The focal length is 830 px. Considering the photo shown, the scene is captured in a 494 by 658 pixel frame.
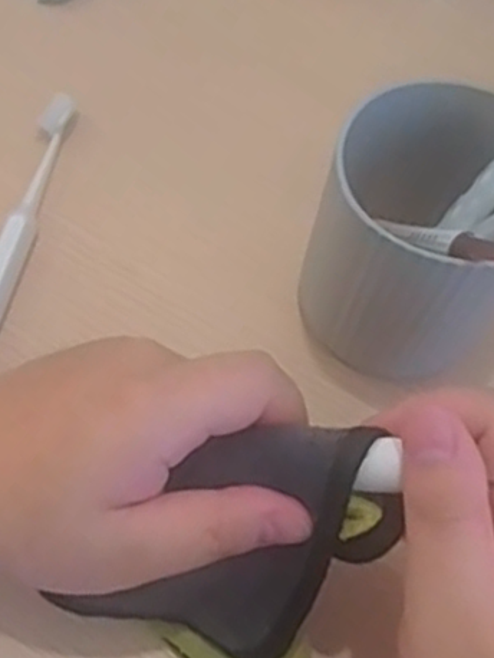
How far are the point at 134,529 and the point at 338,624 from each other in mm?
111

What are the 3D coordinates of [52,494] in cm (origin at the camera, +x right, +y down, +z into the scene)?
(-5.8, 4.8, 24.5)

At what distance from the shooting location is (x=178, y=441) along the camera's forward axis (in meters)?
0.252

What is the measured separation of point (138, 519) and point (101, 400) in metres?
0.037

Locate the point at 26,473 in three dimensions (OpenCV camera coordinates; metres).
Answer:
(-0.066, 0.043, 0.246)

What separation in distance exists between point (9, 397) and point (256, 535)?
8.8 centimetres

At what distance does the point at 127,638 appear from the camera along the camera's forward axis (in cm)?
31.8

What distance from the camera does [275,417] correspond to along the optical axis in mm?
268

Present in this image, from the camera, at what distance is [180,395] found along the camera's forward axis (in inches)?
9.82

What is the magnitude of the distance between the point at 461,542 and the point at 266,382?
0.230 feet

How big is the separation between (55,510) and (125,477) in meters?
0.023

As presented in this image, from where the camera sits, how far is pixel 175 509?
259 mm

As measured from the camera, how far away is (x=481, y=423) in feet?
0.834

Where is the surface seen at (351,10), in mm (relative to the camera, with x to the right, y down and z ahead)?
(60, -187, 484)

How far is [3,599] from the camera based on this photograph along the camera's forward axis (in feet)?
1.043

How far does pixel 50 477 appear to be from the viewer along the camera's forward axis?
0.245 metres

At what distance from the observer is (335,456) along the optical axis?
0.255m
